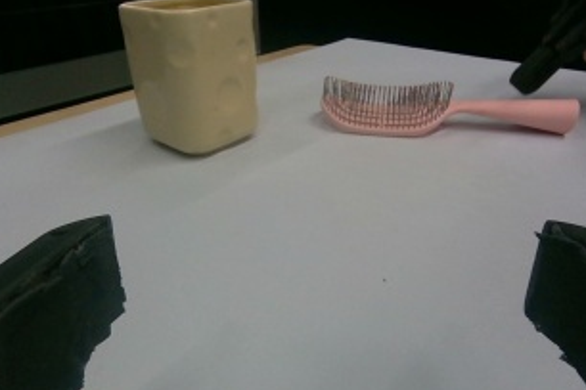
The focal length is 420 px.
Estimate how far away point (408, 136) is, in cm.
37.7
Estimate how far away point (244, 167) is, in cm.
33.4
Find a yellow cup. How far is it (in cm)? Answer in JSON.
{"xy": [190, 69], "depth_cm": 30.4}
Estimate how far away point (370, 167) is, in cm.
32.9
